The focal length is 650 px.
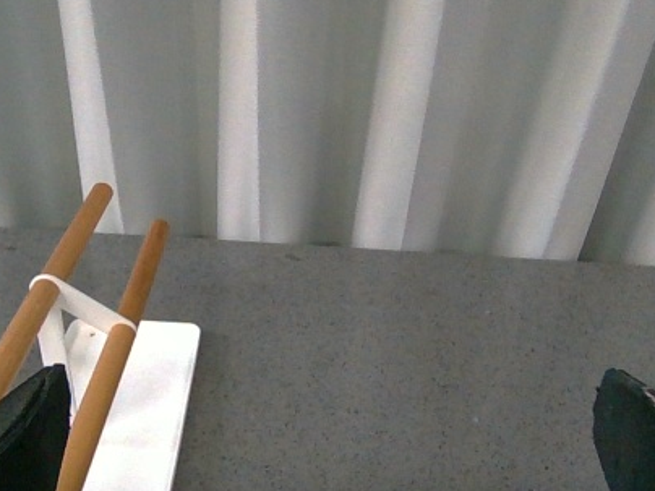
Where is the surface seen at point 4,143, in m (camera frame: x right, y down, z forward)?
(-0.330, -0.105, 0.633)

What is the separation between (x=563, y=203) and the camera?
67.0 cm

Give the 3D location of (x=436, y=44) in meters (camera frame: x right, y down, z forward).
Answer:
(0.095, -0.176, 0.582)

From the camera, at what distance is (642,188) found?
0.700 meters

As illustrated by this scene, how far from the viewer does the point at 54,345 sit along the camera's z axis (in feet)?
1.209

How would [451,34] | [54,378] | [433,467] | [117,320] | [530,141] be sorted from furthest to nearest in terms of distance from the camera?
1. [530,141]
2. [451,34]
3. [433,467]
4. [117,320]
5. [54,378]

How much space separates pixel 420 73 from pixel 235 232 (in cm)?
24.7

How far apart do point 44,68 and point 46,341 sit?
35.3cm

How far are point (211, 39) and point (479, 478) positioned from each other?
0.432 meters

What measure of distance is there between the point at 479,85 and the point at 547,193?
134mm

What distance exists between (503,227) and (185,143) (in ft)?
1.149

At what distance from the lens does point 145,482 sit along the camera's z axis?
400mm

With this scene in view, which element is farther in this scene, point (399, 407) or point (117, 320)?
point (399, 407)

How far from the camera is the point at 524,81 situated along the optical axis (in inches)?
24.87

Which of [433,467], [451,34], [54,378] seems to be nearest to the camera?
[54,378]

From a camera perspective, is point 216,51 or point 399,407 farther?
point 216,51

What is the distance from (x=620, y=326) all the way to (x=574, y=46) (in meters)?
0.258

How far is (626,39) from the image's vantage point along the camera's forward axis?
58.5cm

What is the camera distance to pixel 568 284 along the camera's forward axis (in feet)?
2.228

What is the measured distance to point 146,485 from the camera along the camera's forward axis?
0.398 m

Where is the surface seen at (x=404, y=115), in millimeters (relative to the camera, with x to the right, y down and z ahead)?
(70, -120, 614)

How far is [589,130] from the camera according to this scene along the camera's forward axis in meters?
0.627
